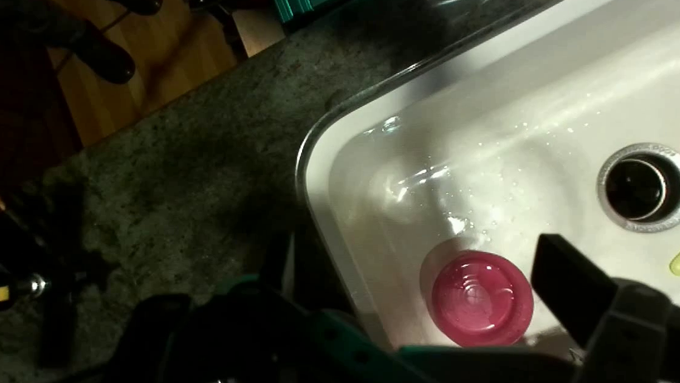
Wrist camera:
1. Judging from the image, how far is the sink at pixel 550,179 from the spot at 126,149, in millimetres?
514
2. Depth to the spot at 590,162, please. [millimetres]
584
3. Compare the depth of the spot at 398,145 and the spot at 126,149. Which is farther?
spot at 398,145
